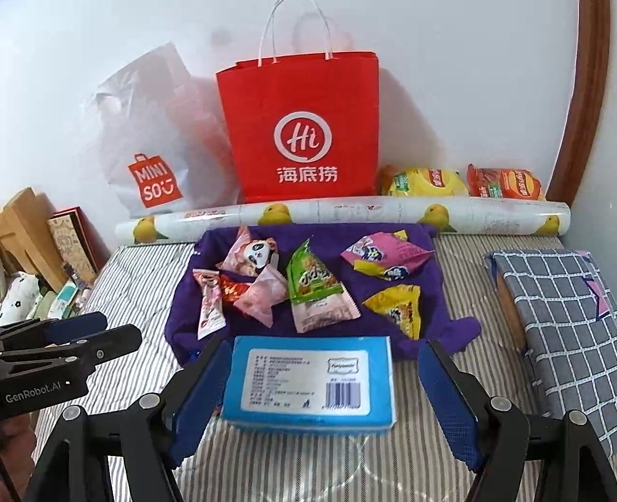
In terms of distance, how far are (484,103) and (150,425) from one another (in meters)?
0.64

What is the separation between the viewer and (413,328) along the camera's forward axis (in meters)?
0.31

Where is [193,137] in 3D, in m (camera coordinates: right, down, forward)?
(-0.182, -0.179, 0.413)

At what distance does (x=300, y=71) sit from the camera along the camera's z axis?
34.3 cm

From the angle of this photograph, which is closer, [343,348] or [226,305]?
[343,348]

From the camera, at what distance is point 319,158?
0.44m

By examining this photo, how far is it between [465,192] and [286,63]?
384mm

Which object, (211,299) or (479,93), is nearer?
(211,299)

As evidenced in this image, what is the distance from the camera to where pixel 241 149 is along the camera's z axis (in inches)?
17.16

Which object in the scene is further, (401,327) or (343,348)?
(401,327)

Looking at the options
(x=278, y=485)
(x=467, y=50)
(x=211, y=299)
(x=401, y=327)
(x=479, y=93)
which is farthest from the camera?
(x=479, y=93)

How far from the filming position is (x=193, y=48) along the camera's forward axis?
41.2cm

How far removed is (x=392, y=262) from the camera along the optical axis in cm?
36.1

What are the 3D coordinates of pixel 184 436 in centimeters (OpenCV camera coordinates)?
(-3.7, 5.2, 6.7)

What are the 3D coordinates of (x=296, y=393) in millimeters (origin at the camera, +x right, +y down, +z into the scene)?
(-12, 125, 238)

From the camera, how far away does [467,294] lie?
37.0 centimetres

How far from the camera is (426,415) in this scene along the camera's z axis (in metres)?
0.26

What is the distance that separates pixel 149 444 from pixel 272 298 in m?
0.31

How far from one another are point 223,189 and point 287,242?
6.18 inches

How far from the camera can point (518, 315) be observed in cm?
30.6

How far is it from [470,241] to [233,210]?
395mm

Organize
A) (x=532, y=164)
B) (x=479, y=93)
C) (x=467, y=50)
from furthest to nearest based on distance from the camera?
(x=532, y=164) → (x=479, y=93) → (x=467, y=50)

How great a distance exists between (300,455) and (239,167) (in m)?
0.42
